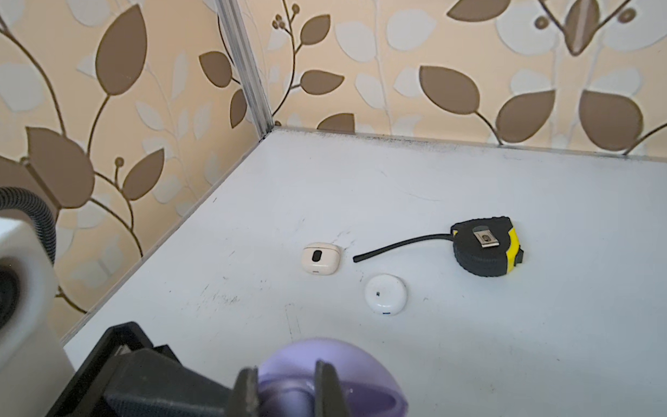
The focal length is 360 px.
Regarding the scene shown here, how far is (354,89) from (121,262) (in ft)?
1.780

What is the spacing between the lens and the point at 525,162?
609 millimetres

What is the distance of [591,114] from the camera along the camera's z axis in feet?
1.930

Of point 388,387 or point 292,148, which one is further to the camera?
point 292,148

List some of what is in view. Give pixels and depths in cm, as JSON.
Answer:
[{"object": "cream case", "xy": [321, 256], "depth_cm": 50.9}]

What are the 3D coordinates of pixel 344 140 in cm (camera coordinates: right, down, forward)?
(1.9, -13.4, 75.6)

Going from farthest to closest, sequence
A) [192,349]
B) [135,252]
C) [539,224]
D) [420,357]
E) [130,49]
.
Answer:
[135,252], [130,49], [539,224], [192,349], [420,357]

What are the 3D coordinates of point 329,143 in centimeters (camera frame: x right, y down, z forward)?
(-1.2, -12.9, 75.8)

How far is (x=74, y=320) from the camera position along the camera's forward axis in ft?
1.879

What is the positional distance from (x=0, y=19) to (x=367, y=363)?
1.963 feet

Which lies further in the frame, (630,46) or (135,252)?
(135,252)

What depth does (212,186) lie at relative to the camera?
2.620 feet

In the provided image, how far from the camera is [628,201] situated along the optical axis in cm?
52.0

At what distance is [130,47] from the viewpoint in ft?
1.868

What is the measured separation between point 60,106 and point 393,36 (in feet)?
1.799

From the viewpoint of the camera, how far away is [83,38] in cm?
50.0

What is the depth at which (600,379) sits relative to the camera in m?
0.377

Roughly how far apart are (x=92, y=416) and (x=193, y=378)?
35mm
